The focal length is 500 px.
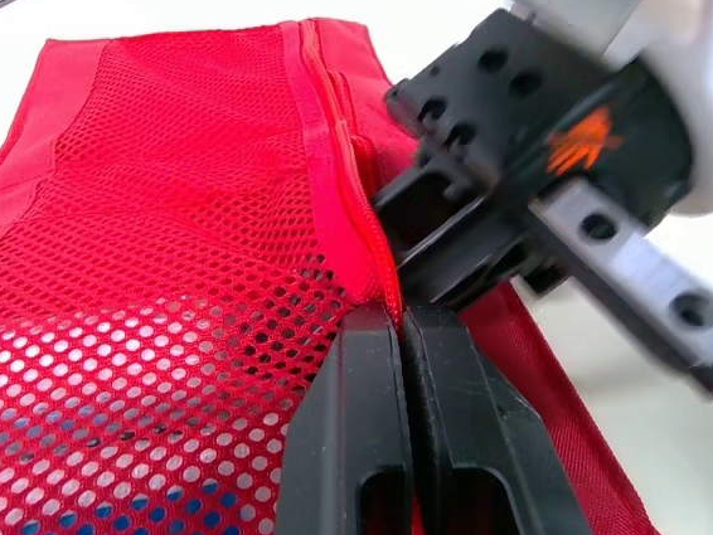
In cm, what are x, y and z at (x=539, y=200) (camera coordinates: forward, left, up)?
(9.0, -3.3, 1.2)

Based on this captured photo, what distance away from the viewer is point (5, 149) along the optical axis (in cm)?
19.4

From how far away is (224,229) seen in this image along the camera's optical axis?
0.456 ft

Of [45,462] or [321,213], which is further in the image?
[321,213]

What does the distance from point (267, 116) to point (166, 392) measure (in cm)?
12.0

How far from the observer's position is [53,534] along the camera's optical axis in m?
0.089

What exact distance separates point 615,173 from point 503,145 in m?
0.020

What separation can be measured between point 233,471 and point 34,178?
0.137 meters

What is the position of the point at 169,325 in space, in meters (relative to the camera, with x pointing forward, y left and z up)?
(0.115, 0.044, -0.014)

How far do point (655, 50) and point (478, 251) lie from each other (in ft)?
0.151

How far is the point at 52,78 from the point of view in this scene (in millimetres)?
231

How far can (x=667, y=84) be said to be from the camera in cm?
8.1

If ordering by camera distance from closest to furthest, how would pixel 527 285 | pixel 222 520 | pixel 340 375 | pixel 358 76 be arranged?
pixel 340 375 < pixel 222 520 < pixel 527 285 < pixel 358 76

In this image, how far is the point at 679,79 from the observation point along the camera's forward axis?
7.9 centimetres

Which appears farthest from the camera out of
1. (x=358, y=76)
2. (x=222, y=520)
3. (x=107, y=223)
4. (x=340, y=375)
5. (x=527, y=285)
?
(x=358, y=76)

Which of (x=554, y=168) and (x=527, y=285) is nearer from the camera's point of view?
(x=554, y=168)

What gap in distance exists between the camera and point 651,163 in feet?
0.288

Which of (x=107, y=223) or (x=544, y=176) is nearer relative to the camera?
(x=544, y=176)

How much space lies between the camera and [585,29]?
0.282ft

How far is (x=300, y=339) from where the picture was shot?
110 millimetres

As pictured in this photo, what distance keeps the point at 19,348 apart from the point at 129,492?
48 millimetres

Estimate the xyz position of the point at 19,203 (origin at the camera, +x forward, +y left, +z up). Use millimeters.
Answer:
(157, 110, 21)

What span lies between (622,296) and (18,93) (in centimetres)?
28.2
